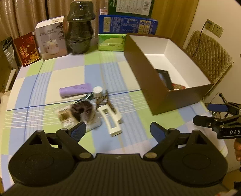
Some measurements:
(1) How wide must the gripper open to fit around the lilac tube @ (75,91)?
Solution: 3.4 cm
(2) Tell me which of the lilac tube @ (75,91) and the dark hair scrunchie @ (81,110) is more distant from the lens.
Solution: the lilac tube
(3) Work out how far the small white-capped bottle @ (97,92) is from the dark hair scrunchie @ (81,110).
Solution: 8.2 cm
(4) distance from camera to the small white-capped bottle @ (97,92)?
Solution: 32.0 cm
